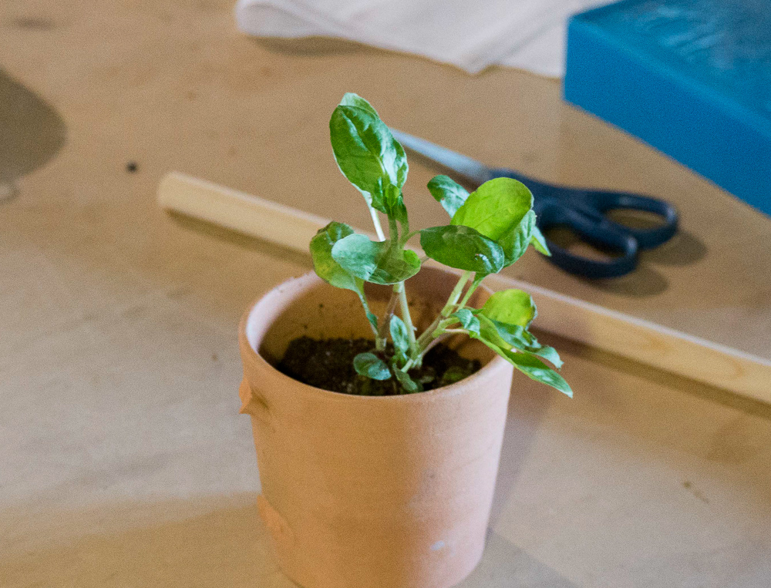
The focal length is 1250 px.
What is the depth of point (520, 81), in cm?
98.5
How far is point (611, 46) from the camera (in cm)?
84.6
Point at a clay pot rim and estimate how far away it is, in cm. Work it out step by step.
Location: (358, 398)
Edges: (238, 333), (474, 386)
Apparent size = √((474 − 238)² + (386 − 333)²) = 242 px
Real size ≈ 9.0 cm
Depth = focal length × real size ÷ apparent size = 1250 × 9.0 ÷ 242 = 46.5 cm
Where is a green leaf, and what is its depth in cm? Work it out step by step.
Location: (366, 150)
Edges: (343, 98), (385, 212)
Apparent size = √((385 − 343)² + (212 − 98)²) = 121 px
Real size ≈ 4.4 cm
Depth = focal length × real size ÷ apparent size = 1250 × 4.4 ÷ 121 = 45.5 cm
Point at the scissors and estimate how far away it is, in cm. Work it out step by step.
Location: (569, 212)
Edges: (391, 131), (654, 246)
Apparent size = √((654 − 391)² + (246 − 131)²) = 287 px
Real size ≈ 17.0 cm
Depth = focal length × real size ÷ apparent size = 1250 × 17.0 ÷ 287 = 74.0 cm
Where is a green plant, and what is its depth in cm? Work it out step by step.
Location: (453, 246)
Edges: (331, 119), (567, 394)
Apparent size = √((567 − 331)² + (394 − 119)²) = 362 px
Real size ≈ 13.1 cm
Depth = focal length × real size ÷ apparent size = 1250 × 13.1 ÷ 362 = 45.2 cm
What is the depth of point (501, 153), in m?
0.870
